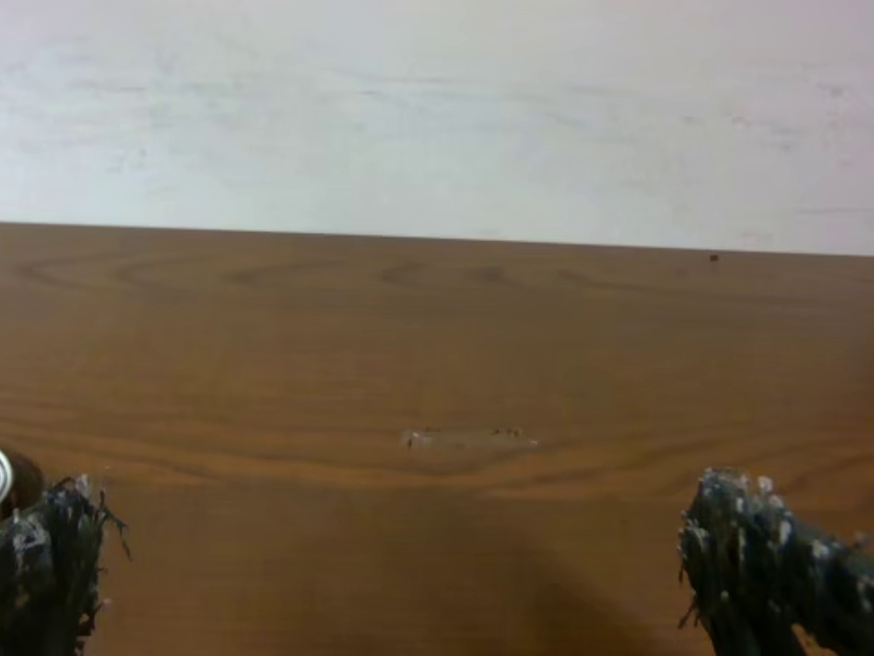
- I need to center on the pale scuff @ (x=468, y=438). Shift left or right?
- Easy: right.
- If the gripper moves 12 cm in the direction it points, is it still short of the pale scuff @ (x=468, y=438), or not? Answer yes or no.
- yes
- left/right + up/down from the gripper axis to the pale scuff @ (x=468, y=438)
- Shift 5.5 cm right and 14.2 cm down.
